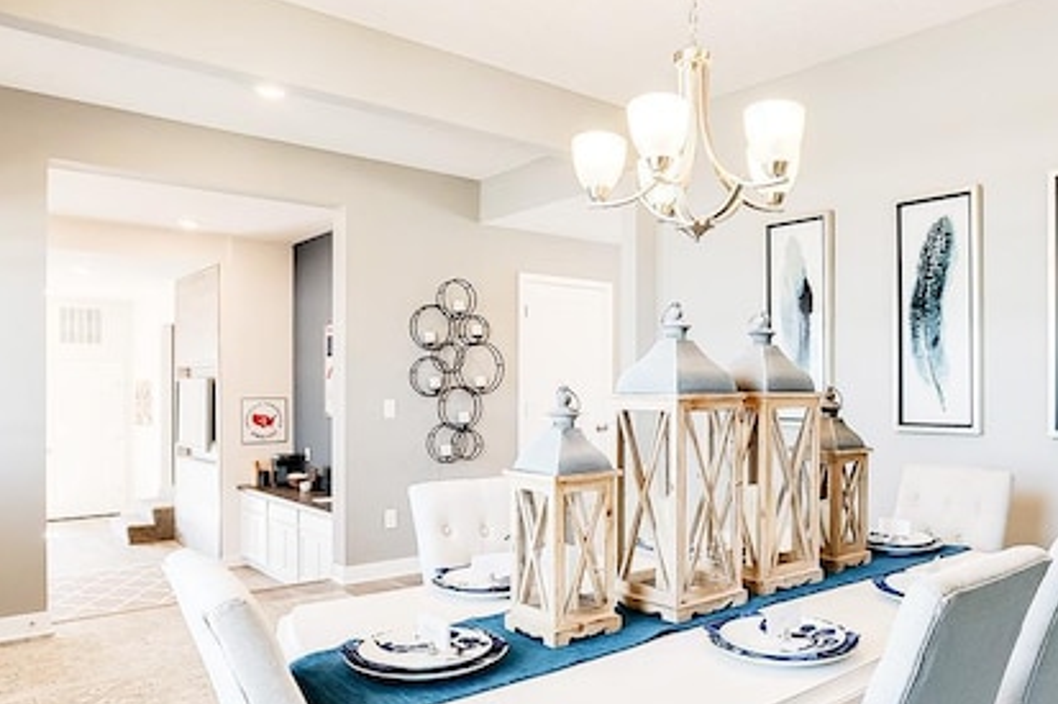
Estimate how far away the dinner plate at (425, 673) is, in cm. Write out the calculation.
Edge pixels: (342, 654), (509, 652)
Physical size ≈ 28.0 cm
Size in the image = sqrt((509 - 342)^2 + (654 - 652)^2) = 167 px
Focal length ≈ 830 px
Depth = focal length * physical size / size in the image = 830 * 28.0 / 167 = 139.2 cm
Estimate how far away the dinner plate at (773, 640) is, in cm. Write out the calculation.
Edge pixels: (707, 633), (858, 642)
Physical size ≈ 28.4 cm
Size in the image = sqrt((858 - 707)^2 + (642 - 633)^2) = 151 px
Depth = focal length * physical size / size in the image = 830 * 28.4 / 151 = 156.1 cm
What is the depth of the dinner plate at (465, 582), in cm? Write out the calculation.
Edge pixels: (431, 578), (510, 585)
Physical size ≈ 19.0 cm
Size in the image = sqrt((510 - 431)^2 + (585 - 578)^2) = 79 px
Depth = focal length * physical size / size in the image = 830 * 19.0 / 79 = 199.6 cm
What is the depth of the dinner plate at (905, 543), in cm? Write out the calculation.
Edge pixels: (867, 544), (944, 544)
Physical size ≈ 21.7 cm
Size in the image = 944 - 867 = 77 px
Depth = focal length * physical size / size in the image = 830 * 21.7 / 77 = 233.9 cm
